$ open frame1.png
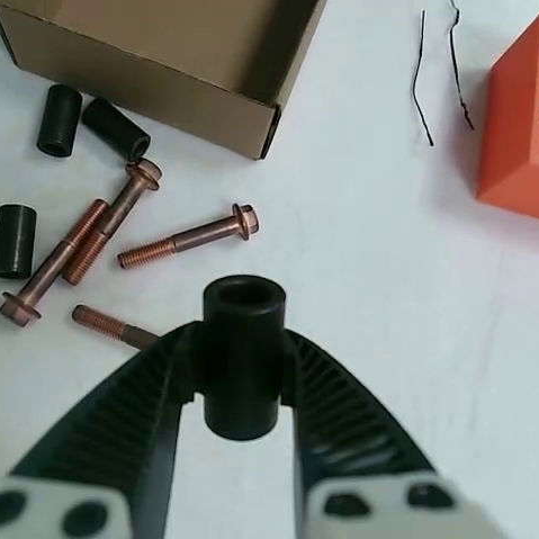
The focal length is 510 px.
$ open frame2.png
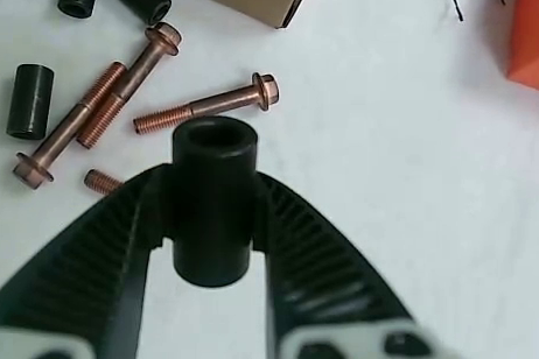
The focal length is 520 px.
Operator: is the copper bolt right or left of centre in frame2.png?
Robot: left
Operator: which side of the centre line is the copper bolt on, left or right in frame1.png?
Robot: left
